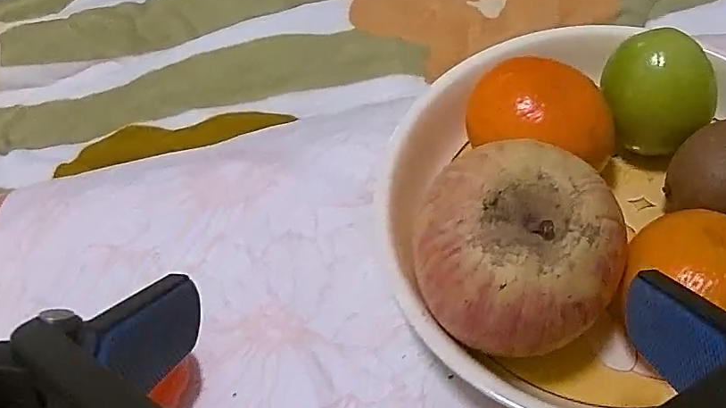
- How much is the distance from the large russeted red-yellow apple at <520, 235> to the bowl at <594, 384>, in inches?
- 2.8 in
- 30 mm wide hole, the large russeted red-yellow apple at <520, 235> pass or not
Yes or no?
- no
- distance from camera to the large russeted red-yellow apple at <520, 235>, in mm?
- 198 mm
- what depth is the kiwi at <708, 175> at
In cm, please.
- 24.1 cm
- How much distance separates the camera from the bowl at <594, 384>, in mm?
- 219 mm
